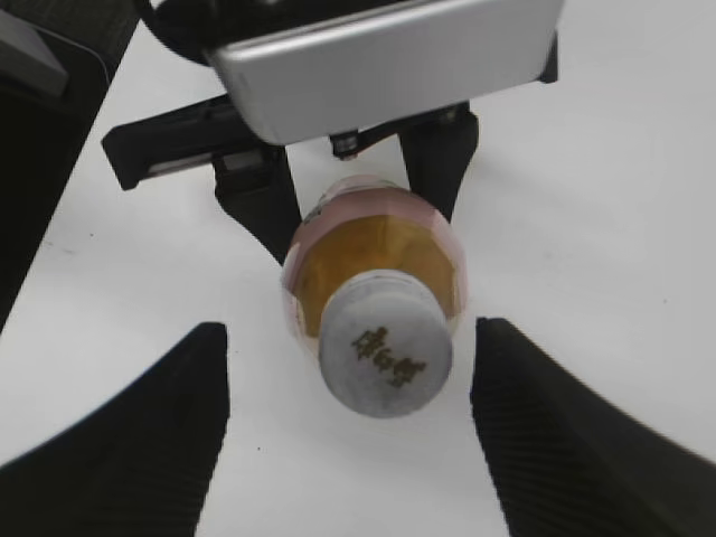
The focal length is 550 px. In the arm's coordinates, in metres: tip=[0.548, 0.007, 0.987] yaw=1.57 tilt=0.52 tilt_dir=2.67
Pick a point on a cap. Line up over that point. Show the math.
Cap: pixel (386, 347)
Spot straight below the gripper: (355, 363)
Gap right in the picture ~ 0.006 m
Gap up in the picture ~ 0.003 m
Picture right, in the arm's axes = (cos(yaw), sin(yaw)) = (cos(1.57), sin(1.57)) = (0.001, 1.000)
Picture up, in the arm's axes = (-sin(yaw), cos(yaw)) = (-1.000, 0.001)
Move = gap right * picture right + gap up * picture up = 0.006 * (0.001, 1.000) + 0.003 * (-1.000, 0.001) = (-0.003, 0.006) m
Goal = tip + move = (0.548, 0.007) + (-0.003, 0.006) = (0.545, 0.013) m
Length of the move = sqrt((-0.003)**2 + 0.006**2) = 0.007 m
Lined up before moving (within 0.02 m)? 0.007 < 0.02, so yes
